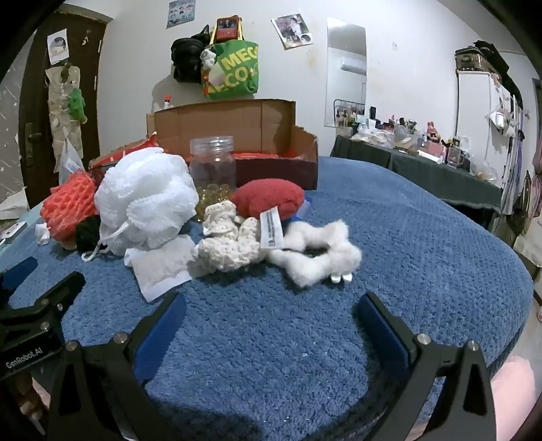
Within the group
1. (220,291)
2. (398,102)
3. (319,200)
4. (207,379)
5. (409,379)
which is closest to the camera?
(409,379)

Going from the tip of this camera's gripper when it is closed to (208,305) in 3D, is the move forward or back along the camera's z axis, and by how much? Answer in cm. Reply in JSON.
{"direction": "back", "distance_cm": 2.5}

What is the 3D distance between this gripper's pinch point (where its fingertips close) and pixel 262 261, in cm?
2.2

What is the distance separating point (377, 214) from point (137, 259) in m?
0.232

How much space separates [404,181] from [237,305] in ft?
1.393

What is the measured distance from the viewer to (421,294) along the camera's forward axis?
107mm

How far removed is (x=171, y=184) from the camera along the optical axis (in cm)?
13.3

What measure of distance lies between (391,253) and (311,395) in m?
0.125

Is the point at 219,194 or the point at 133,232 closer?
the point at 133,232

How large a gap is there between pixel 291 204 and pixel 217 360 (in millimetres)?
104

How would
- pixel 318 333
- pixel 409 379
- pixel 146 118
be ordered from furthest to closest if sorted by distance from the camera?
pixel 146 118
pixel 318 333
pixel 409 379

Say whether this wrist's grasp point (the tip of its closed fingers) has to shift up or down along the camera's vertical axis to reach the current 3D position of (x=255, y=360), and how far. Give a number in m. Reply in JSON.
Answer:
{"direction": "down", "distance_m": 0.018}

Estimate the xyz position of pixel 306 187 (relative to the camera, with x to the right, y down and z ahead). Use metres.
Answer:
(0.045, -0.063, 0.265)

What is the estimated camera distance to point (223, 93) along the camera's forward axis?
3.213ft

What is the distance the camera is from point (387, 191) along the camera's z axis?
11.40 inches

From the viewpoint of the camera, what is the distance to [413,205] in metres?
0.246

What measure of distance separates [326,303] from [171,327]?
8.1 centimetres

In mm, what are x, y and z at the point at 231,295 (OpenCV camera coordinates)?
(-22, 33, 111)

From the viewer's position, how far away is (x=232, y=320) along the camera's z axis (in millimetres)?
96

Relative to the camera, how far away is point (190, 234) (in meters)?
0.167

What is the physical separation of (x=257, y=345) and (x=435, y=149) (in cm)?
158.1

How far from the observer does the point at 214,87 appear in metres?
0.934

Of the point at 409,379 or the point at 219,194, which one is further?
the point at 219,194

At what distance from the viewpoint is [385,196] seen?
269 millimetres

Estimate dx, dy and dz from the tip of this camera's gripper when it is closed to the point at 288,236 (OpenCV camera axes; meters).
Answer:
(0.011, -0.036, 0.017)

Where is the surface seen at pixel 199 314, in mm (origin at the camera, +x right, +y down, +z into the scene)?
(-38, 41, 98)

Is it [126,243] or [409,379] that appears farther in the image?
[126,243]
